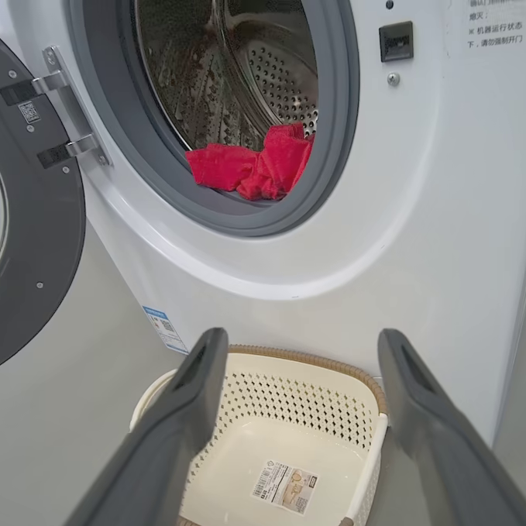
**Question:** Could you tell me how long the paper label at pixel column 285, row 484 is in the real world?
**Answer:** 8.1 centimeters.

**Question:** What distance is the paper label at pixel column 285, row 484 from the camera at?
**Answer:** 54.4 centimeters.

